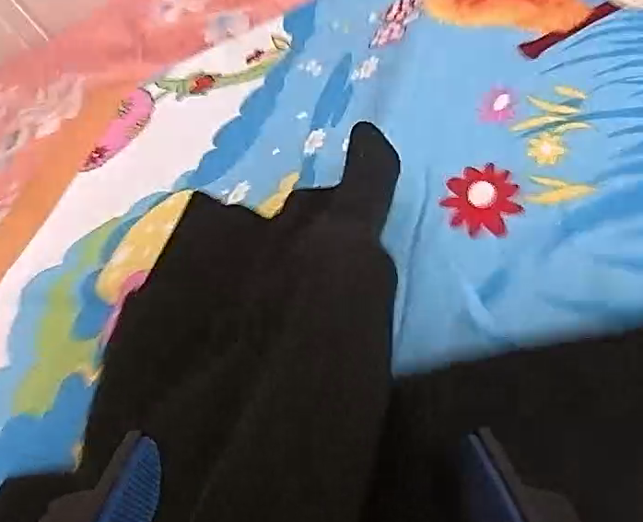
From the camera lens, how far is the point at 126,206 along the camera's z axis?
38.0 centimetres

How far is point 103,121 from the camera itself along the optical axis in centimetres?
49.8

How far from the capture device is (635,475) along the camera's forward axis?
0.122 meters

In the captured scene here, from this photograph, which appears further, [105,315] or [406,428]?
[105,315]

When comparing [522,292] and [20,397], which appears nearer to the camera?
[522,292]

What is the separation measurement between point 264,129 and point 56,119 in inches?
17.02

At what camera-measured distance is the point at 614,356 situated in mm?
147

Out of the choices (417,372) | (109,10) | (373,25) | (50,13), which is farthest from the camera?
(50,13)

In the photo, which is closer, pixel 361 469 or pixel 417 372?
pixel 361 469

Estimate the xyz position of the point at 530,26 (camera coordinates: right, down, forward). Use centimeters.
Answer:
(11.0, -12.6, 26.9)

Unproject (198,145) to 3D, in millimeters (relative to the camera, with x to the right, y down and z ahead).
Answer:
(-86, -82, 389)

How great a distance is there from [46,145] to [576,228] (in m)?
0.579

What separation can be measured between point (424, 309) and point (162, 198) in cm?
22.7

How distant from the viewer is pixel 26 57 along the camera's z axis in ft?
3.400

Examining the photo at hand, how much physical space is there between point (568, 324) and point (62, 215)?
38.2cm

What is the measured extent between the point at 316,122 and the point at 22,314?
9.39 inches

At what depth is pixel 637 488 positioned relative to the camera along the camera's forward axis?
0.393 feet

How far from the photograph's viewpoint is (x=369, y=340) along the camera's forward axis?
0.176 metres

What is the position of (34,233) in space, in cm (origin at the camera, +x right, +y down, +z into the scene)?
(-23.9, -2.6, 43.1)

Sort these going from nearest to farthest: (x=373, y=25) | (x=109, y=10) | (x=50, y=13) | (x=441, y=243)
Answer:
(x=441, y=243) < (x=373, y=25) < (x=109, y=10) < (x=50, y=13)

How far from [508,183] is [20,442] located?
0.941 ft

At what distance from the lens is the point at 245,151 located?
349mm

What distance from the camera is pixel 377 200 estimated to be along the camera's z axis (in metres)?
0.228
